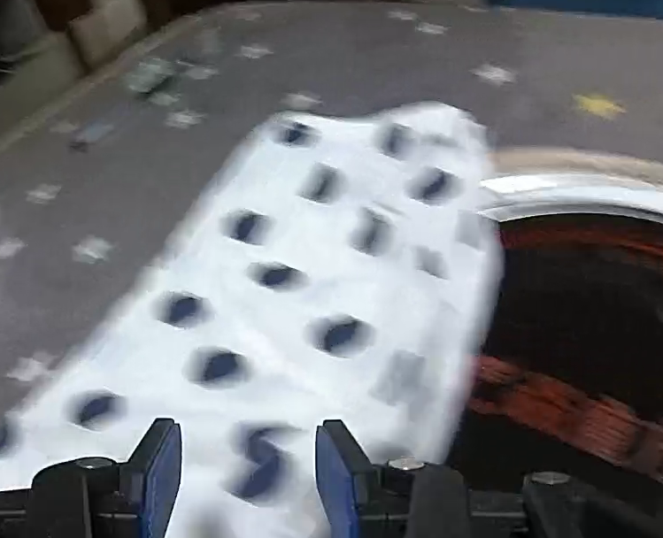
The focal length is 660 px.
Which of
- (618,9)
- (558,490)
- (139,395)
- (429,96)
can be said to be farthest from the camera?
(618,9)

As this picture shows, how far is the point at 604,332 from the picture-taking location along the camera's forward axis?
238mm

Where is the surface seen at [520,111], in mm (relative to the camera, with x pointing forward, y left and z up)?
(371, -113, 92)

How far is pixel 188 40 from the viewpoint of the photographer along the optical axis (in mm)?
646

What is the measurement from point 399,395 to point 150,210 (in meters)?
0.232

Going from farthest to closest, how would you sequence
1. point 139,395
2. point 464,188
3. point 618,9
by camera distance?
point 618,9 > point 464,188 > point 139,395

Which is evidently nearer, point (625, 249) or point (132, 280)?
point (625, 249)

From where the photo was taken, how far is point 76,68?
2918 mm

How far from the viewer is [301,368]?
24.5 centimetres

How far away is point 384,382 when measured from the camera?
0.233 meters

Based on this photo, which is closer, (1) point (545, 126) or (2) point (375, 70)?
(1) point (545, 126)

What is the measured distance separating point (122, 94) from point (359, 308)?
1.360 ft

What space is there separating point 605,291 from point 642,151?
104 mm

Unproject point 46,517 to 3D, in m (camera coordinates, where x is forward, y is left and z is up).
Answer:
(0.075, 0.036, -0.032)

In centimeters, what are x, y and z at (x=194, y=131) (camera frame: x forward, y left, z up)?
(46.8, 9.9, 10.1)

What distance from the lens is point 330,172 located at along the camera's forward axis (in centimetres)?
33.7

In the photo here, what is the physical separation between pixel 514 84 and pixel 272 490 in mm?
303

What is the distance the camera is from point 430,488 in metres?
0.092

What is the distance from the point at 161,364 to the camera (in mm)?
261

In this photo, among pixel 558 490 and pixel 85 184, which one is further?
pixel 85 184

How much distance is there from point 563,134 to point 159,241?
23.4 centimetres

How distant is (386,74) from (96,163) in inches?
8.90

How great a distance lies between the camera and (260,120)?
0.451 m
